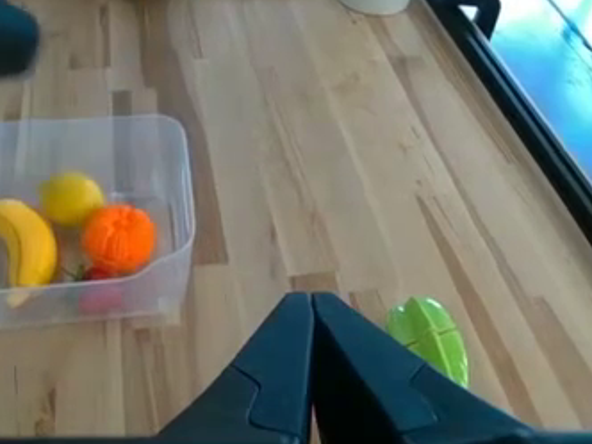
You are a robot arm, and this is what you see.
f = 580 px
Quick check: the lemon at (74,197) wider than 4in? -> No
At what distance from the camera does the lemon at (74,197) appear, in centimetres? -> 44.8cm
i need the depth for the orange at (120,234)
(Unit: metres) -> 0.429m
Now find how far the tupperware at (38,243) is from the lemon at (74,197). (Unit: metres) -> 0.047m
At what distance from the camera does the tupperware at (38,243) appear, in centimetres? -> 42.4cm
